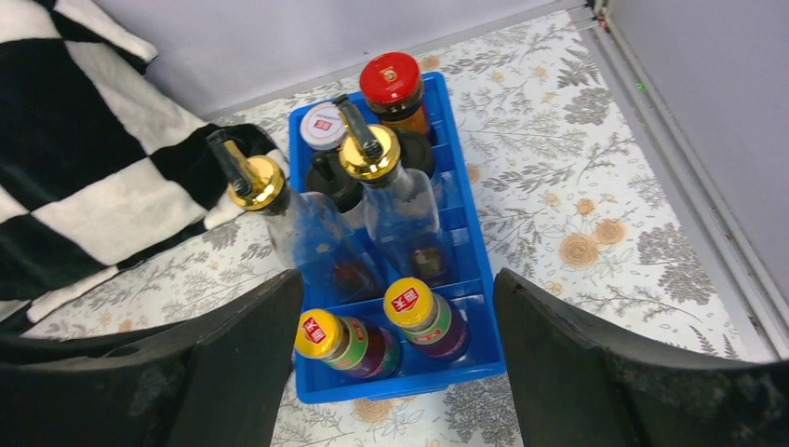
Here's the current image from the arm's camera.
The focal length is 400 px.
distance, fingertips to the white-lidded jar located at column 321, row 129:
35 cm
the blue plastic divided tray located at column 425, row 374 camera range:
35 cm
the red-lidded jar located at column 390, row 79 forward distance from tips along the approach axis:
30 cm
